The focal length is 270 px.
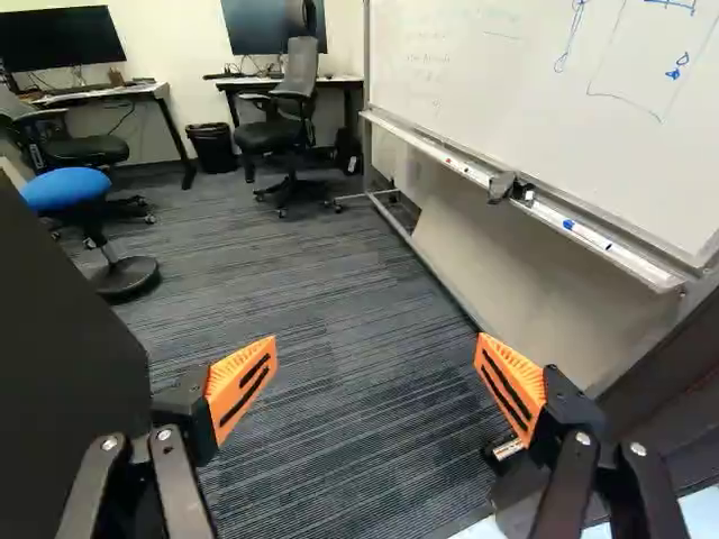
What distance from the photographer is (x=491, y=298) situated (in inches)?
45.54

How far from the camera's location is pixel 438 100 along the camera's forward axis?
1047 mm

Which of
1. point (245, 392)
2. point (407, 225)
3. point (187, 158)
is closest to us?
point (245, 392)

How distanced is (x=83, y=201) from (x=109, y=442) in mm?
1451

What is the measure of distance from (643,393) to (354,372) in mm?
858

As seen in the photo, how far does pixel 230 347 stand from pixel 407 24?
5.255 ft

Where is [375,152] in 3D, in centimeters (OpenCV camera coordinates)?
(5.5, -118.0, 240.6)

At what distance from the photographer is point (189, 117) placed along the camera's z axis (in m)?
2.531

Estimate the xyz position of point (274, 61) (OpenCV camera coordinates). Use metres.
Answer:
(-0.854, -1.989, 2.360)

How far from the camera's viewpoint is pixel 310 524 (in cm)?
70.8

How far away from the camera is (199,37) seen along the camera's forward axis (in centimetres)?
220.8

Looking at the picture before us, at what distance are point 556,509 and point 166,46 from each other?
134.85 inches

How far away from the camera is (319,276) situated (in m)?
1.497

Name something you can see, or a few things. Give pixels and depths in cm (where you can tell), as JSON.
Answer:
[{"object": "office chair", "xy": [296, 106]}, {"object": "whiteboard", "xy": [449, 67], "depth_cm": 95.4}]

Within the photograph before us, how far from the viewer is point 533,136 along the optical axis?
71.5 centimetres

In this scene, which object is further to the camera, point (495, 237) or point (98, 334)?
point (495, 237)

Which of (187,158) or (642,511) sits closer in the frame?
(642,511)

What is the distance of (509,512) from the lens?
68.7 cm
